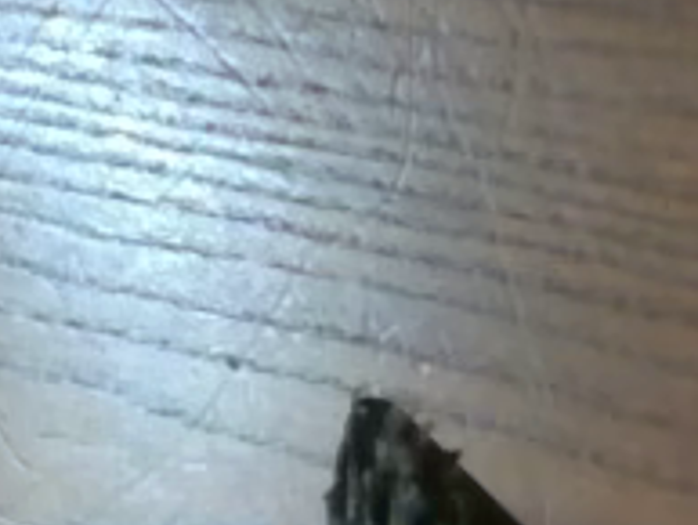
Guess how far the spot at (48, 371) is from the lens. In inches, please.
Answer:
6.7 inches, roughly.
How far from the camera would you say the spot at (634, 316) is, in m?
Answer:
Depth: 0.161 meters.
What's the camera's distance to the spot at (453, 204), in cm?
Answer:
I'd estimate 15.2 centimeters.
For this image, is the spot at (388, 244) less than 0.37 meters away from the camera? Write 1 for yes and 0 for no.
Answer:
1
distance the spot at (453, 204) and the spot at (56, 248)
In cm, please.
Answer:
About 5.3 centimeters, straight-line.
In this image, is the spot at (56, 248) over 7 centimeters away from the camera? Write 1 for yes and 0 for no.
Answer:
1
